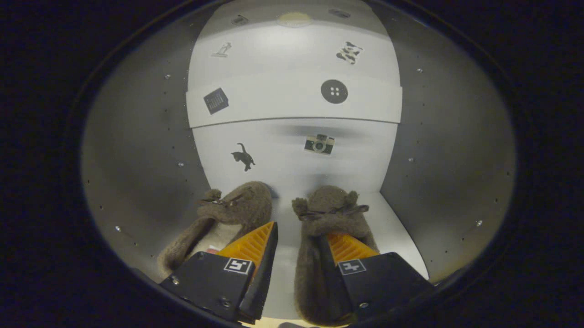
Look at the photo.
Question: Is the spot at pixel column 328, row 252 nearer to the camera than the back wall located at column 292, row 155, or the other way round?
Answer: spot at pixel column 328, row 252

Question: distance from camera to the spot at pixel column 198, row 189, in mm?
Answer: 225

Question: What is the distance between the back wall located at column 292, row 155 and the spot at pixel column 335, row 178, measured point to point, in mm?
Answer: 90

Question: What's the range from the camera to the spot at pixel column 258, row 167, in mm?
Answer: 245

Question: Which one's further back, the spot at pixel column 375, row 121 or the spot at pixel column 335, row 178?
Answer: spot at pixel column 335, row 178

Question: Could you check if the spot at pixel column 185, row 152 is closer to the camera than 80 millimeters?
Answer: No.

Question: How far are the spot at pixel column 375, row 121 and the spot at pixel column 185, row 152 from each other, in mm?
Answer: 310

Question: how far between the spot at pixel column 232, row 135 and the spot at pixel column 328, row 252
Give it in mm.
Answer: 219

